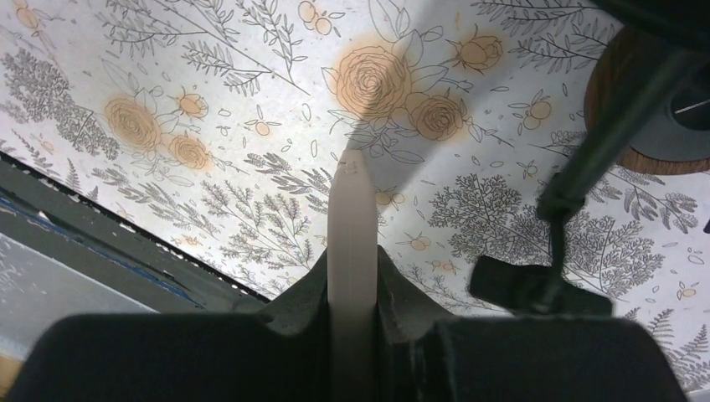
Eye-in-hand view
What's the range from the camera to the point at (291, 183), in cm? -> The point at (291, 183) sits 25.2 cm from the camera.
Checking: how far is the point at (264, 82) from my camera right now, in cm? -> Relative to the camera, the point at (264, 82) sits at a depth of 20.8 cm.
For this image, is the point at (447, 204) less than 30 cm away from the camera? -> Yes.
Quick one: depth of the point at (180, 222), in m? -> The depth of the point at (180, 222) is 0.304 m.
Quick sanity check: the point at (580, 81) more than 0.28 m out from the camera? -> No.
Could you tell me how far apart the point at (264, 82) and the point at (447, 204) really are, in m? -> The actual distance between the point at (264, 82) and the point at (447, 204) is close to 0.135 m.
